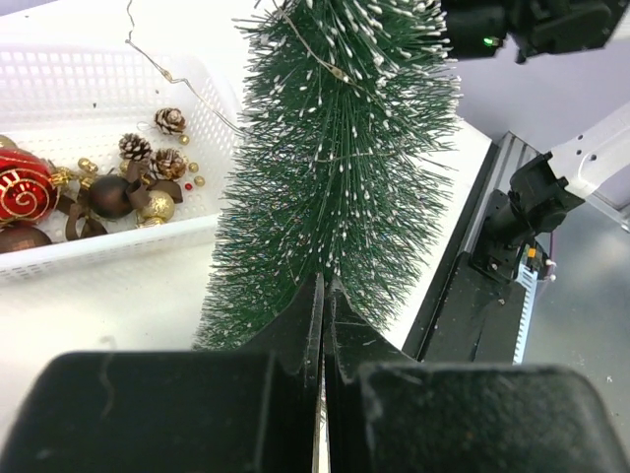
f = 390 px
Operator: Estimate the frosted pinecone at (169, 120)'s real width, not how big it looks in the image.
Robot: Just about 38 mm.
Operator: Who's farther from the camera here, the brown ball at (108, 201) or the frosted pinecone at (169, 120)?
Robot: My answer is the frosted pinecone.
